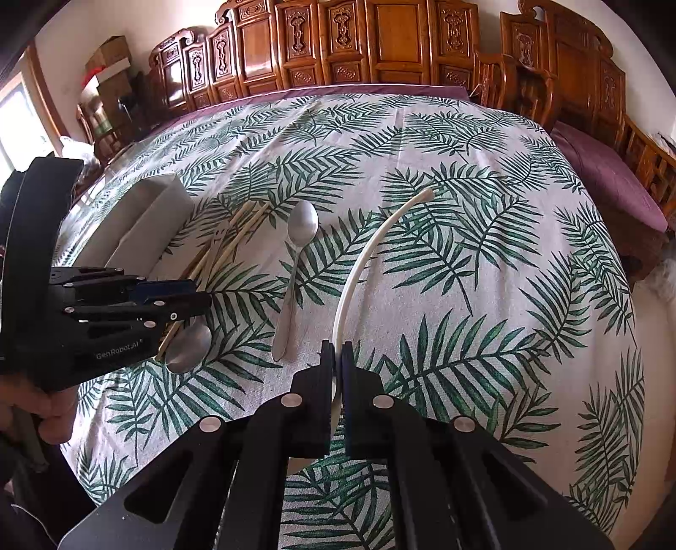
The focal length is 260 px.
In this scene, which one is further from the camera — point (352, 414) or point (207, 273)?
point (207, 273)

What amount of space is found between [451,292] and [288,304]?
4.84 inches

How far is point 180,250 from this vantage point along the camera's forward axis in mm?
252

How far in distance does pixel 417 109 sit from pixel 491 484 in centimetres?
52.2

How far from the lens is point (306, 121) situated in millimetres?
398

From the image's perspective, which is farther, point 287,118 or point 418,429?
point 287,118

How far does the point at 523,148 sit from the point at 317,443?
0.46 meters

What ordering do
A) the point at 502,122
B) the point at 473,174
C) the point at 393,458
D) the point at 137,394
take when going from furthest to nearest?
the point at 502,122, the point at 473,174, the point at 137,394, the point at 393,458

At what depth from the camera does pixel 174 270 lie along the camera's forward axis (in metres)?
0.24

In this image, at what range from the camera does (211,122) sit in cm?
52.8

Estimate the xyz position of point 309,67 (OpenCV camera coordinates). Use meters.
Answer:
(-0.128, -1.032, 0.908)

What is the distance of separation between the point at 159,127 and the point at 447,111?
5.855 feet

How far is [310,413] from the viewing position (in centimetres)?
8.1

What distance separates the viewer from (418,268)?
0.644ft

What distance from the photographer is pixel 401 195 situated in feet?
0.81

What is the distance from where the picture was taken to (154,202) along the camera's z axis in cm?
22.6

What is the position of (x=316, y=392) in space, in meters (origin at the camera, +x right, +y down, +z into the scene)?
(-0.007, 0.039, 0.090)

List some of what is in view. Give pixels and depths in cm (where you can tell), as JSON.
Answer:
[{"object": "leaf-print tablecloth", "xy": [464, 296], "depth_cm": 17.8}, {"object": "long white ladle-like spoon", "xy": [359, 262]}]
